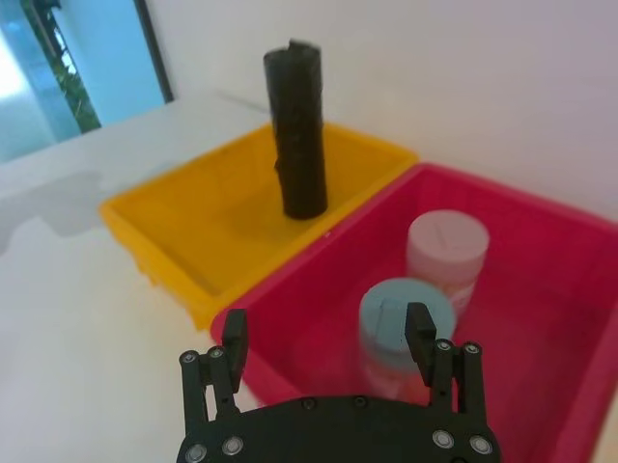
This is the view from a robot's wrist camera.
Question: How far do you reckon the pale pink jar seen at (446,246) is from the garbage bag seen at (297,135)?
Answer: 0.167 m

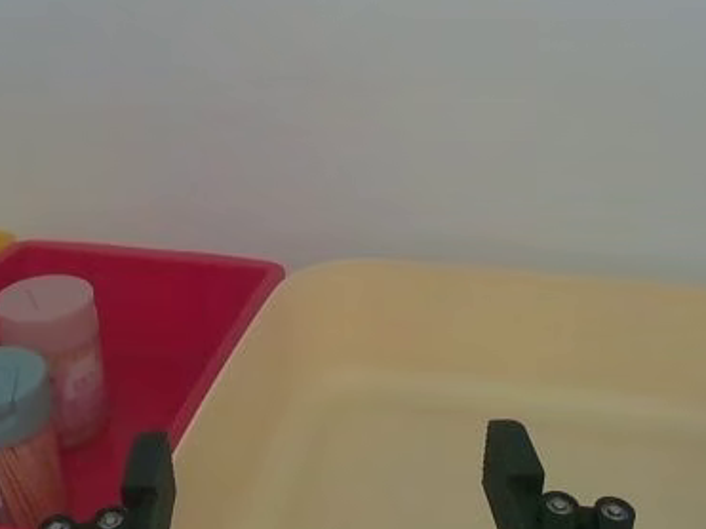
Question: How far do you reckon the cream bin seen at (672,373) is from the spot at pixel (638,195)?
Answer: 0.130 m

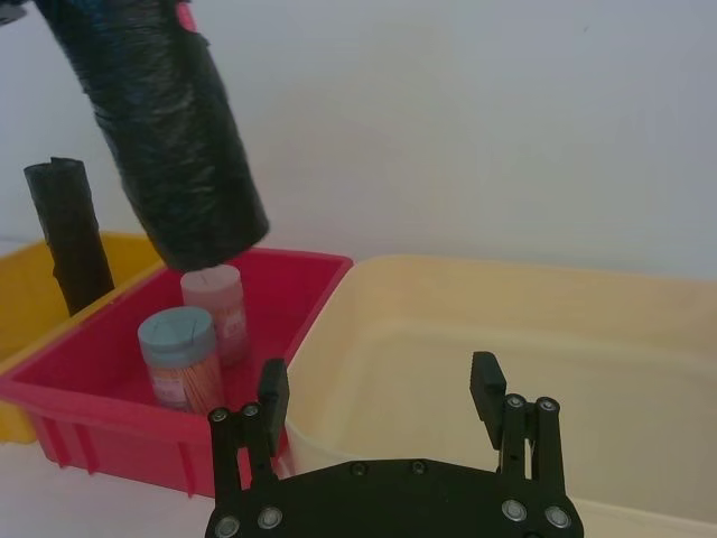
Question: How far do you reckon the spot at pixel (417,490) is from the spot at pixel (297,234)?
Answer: 0.484 m

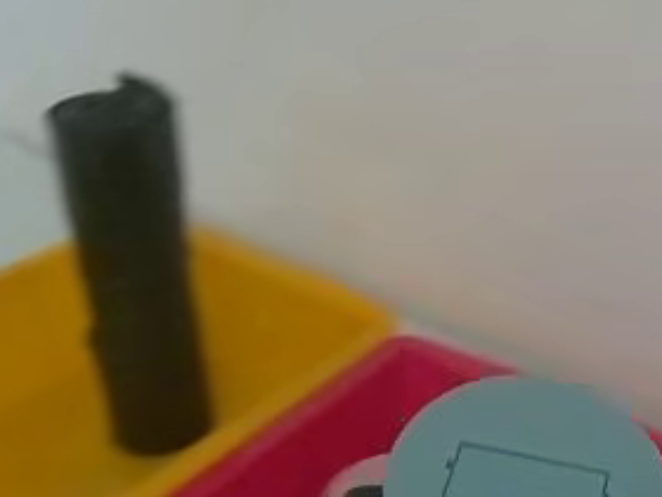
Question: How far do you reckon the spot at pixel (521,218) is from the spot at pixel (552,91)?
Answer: 0.072 m

